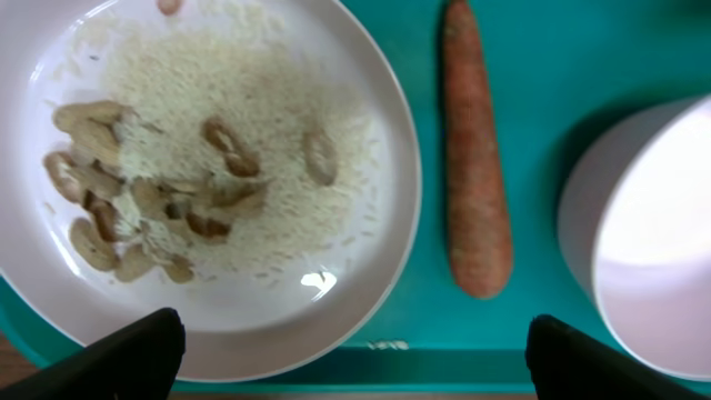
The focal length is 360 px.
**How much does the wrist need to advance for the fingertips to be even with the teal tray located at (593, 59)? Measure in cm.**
10 cm.

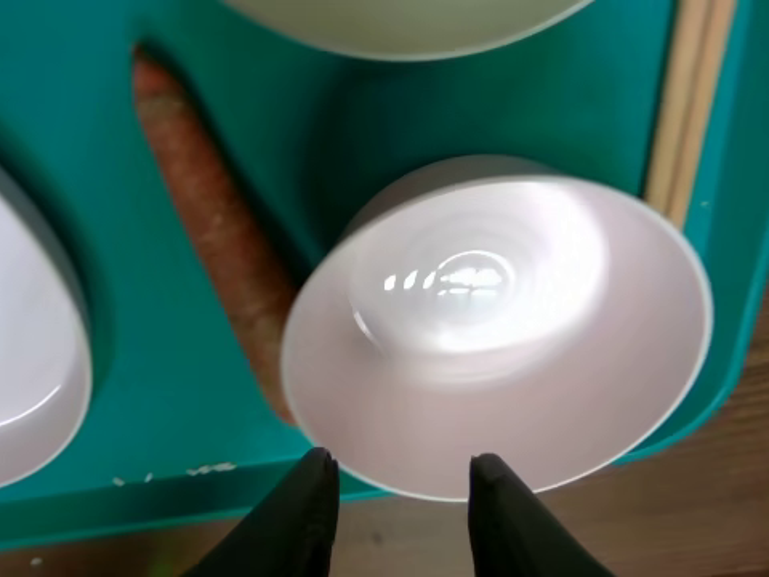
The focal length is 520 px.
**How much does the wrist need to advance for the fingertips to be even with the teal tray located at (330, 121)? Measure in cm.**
9 cm.

